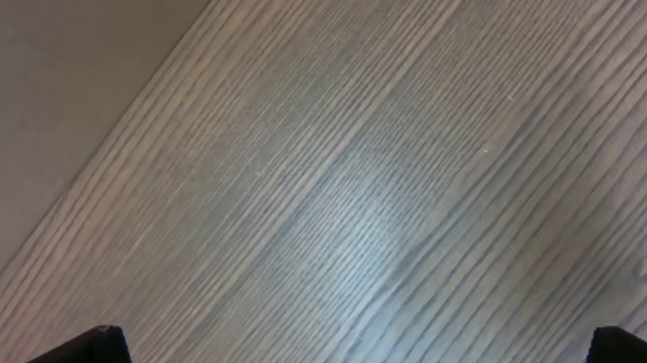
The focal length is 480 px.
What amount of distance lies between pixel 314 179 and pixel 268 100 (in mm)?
73

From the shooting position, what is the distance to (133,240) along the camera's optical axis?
0.39m

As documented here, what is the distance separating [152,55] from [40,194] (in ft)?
0.47

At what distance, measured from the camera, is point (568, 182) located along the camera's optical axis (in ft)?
1.04

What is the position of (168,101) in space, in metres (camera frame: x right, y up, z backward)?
(-0.125, 0.065, -0.399)

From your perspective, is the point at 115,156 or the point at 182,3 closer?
the point at 182,3

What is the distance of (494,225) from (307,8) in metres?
0.22

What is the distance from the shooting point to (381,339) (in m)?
0.34

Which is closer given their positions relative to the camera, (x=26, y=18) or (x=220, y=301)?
(x=26, y=18)

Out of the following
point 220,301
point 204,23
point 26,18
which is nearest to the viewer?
point 26,18

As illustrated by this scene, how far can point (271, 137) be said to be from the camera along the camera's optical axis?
0.37 m

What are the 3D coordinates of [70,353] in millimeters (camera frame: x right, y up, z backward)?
(-41, -28, -81)

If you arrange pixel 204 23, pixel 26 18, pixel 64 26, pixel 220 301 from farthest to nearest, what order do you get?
pixel 204 23
pixel 220 301
pixel 64 26
pixel 26 18

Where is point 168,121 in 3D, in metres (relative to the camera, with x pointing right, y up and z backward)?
(-0.125, 0.049, -0.397)

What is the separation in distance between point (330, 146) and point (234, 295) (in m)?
0.13

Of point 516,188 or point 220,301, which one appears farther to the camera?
point 220,301

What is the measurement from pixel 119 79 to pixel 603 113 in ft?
1.17

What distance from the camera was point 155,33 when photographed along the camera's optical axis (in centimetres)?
38.1

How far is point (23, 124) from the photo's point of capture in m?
0.34

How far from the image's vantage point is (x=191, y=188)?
0.39 metres

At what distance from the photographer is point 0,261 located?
0.41 m

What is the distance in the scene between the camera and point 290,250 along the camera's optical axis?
360 mm

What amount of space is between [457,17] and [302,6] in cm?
12.0
